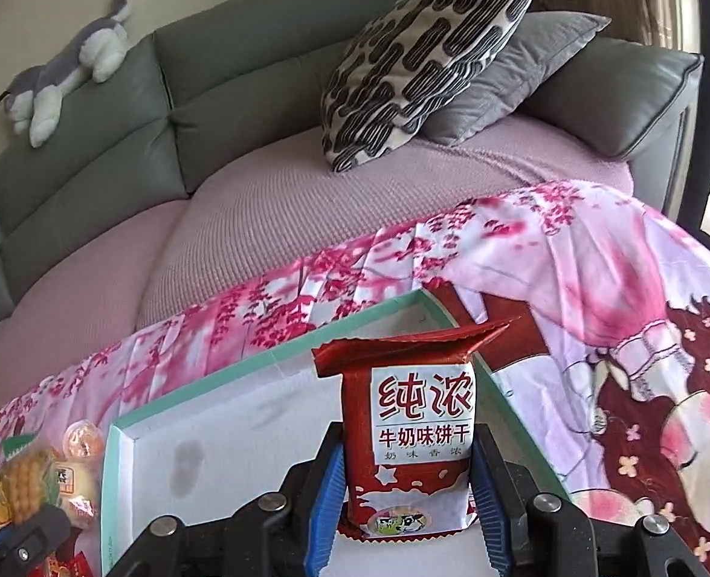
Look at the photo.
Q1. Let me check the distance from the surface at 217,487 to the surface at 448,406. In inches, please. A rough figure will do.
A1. 8 inches

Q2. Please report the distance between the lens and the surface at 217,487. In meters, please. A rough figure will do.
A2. 0.22 meters

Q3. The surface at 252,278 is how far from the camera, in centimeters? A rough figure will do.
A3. 40 centimeters

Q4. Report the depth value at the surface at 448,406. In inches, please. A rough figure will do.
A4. 4 inches

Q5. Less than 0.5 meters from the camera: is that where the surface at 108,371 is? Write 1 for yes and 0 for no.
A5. 1

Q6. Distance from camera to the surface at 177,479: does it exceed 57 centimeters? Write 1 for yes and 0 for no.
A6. 0

